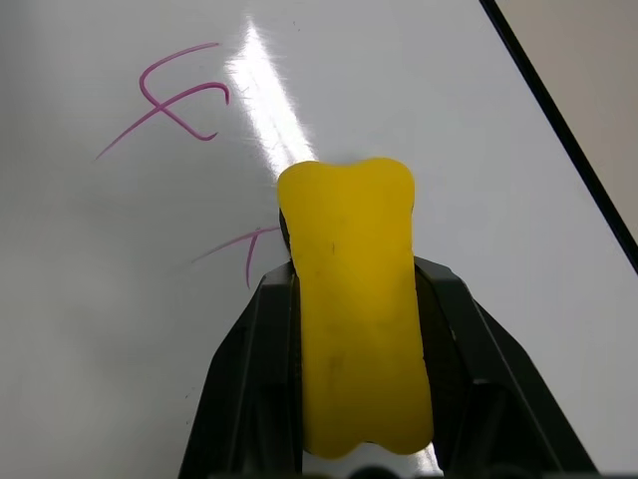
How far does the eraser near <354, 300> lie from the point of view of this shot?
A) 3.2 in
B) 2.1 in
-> A
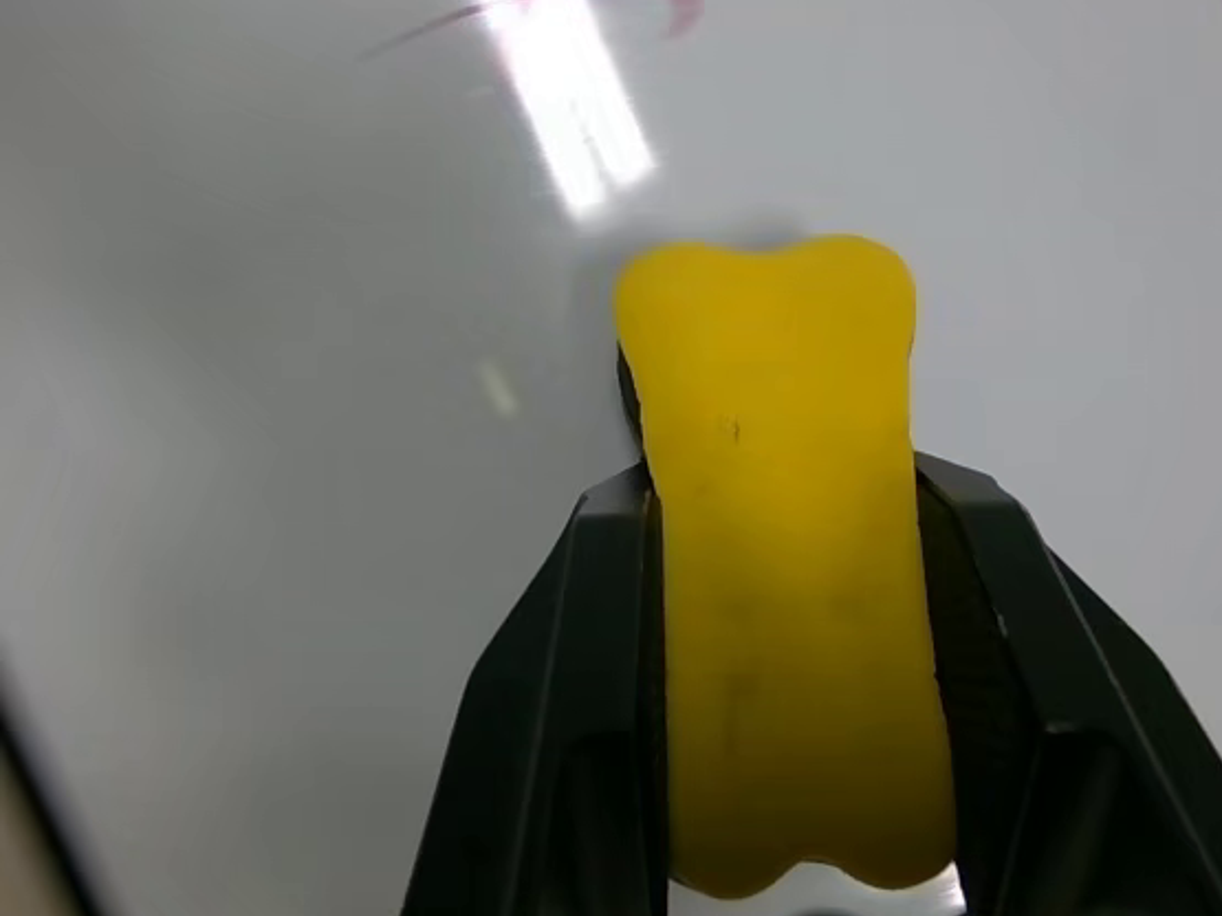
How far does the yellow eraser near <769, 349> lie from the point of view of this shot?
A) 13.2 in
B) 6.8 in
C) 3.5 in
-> C
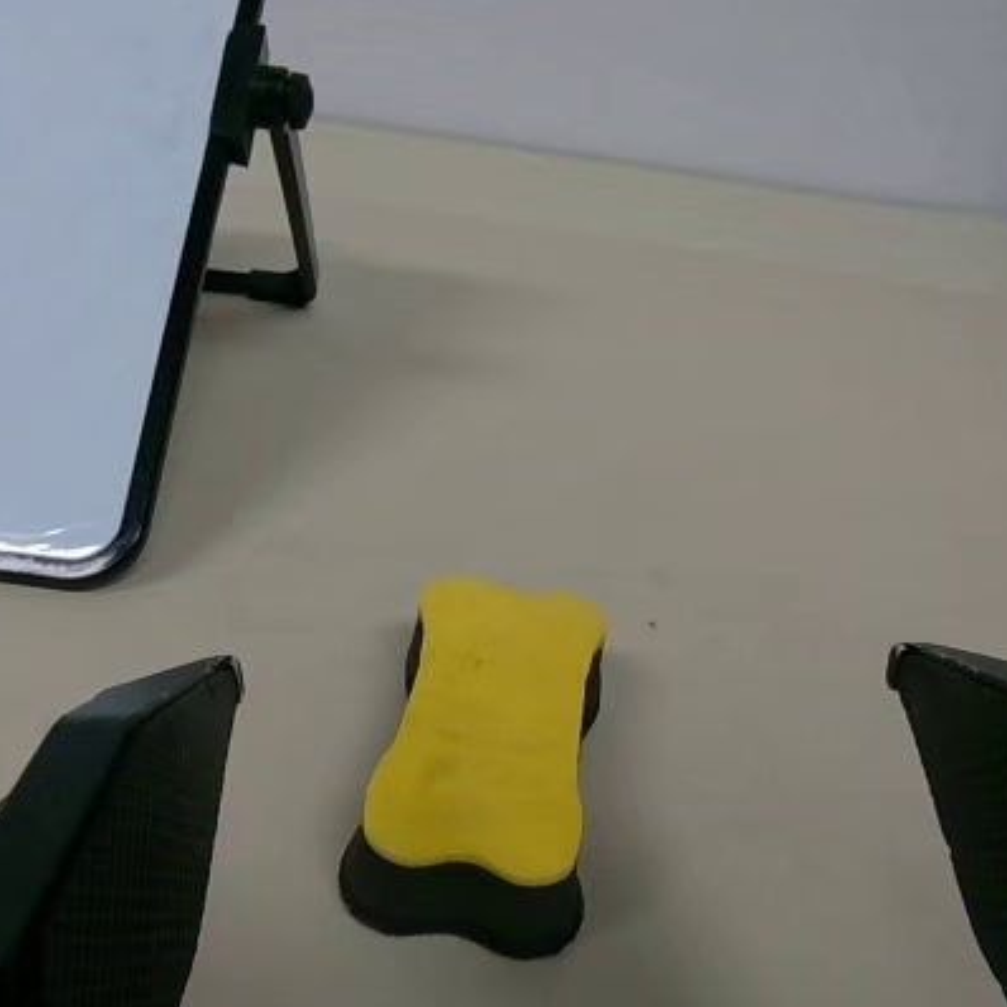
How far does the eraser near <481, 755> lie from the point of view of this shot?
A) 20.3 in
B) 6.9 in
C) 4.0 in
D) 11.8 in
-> B
